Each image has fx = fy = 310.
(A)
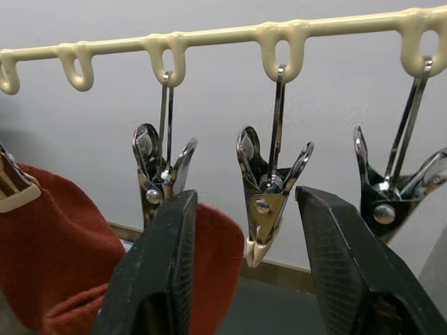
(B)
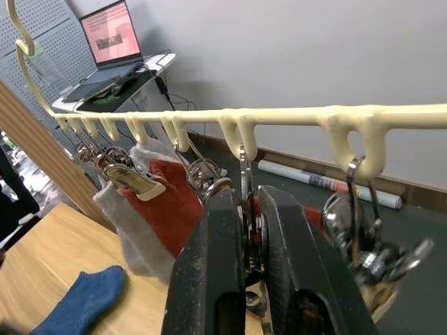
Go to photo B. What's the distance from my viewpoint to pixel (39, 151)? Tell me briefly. The distance between the lens and pixel (39, 151) is 455mm.
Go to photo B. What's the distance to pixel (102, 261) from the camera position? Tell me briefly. In camera coordinates, pixel (102, 261) has a depth of 458mm.
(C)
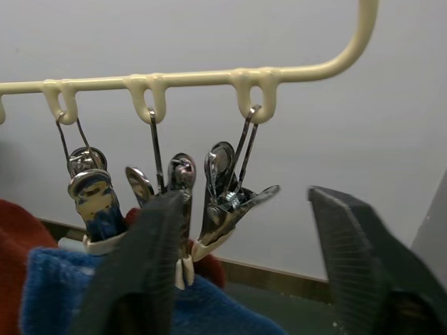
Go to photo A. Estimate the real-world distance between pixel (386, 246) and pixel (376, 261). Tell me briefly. The straight-line distance between pixel (386, 246) and pixel (376, 261) is 6mm.
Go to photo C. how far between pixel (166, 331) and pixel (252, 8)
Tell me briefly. A straight line from pixel (166, 331) to pixel (252, 8) would be 707mm long.
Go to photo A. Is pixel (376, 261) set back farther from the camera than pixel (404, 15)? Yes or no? No.
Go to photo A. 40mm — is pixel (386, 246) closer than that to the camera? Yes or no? No.
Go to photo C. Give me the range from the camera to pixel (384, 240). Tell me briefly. Pixel (384, 240) lies at roughly 71mm from the camera.
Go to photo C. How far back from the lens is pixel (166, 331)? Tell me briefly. Pixel (166, 331) lies at roughly 78mm from the camera.
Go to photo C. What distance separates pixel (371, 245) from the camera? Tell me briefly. Pixel (371, 245) lies at roughly 69mm from the camera.
